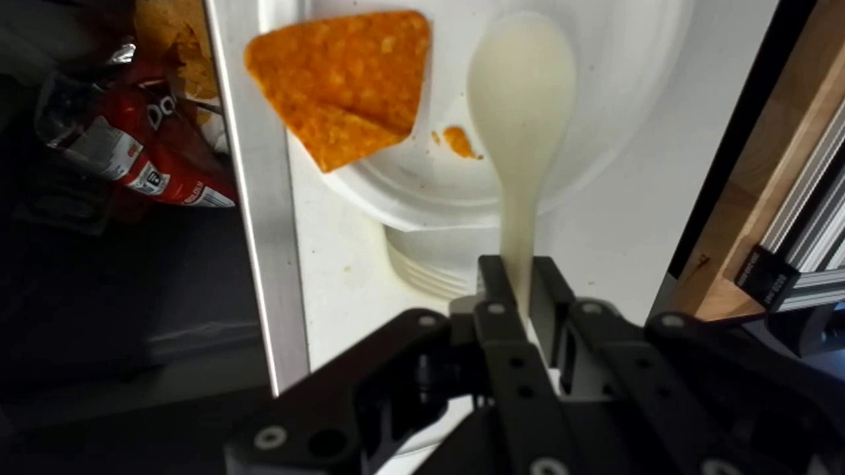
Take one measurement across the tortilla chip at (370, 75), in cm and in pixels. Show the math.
Real size ≈ 5.3 cm
Endpoints: (275, 111), (428, 54)
Apparent size = √((428 - 275)² + (111 - 54)²) = 163 px
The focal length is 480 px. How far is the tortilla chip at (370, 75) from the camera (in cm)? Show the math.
Distance = focal length × real size / apparent size = 480 × 5.3 / 163 = 15.6 cm
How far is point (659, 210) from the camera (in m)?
0.247
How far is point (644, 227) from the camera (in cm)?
25.0
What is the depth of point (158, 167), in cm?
38.9
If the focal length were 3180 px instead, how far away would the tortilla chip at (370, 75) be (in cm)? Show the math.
Distance = focal length × real size / apparent size = 3180 × 5.3 / 163 = 103.4 cm
